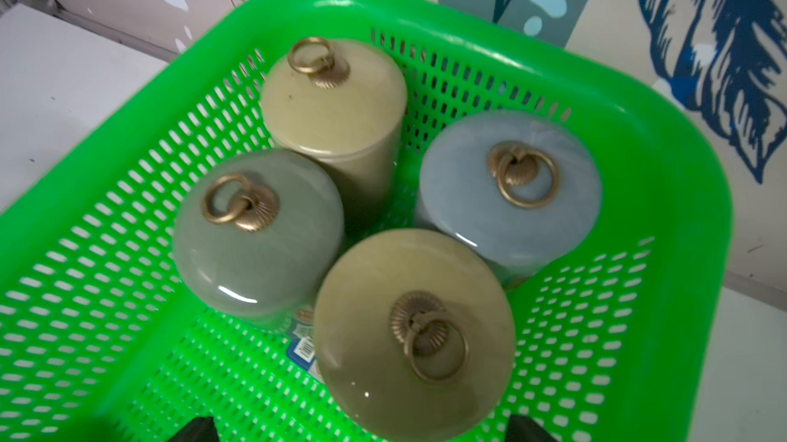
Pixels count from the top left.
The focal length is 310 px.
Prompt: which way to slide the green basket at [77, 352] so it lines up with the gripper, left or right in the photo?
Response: right

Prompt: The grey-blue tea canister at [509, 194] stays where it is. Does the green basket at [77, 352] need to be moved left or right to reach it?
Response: right

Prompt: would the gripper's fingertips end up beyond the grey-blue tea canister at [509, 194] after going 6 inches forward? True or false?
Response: true

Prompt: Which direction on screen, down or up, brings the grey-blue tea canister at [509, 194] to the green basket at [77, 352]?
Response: down

